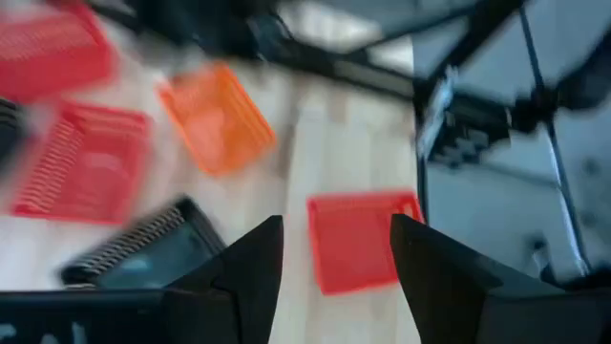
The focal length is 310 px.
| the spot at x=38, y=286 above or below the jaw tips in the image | below |
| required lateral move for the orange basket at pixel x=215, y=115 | left |
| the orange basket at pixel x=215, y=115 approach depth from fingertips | 41.0 centimetres |
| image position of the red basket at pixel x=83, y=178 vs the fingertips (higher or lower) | higher |
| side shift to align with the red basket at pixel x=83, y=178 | left: 31.6 centimetres |
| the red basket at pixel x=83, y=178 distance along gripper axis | 29.1 centimetres |
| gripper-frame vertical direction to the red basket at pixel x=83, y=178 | down |
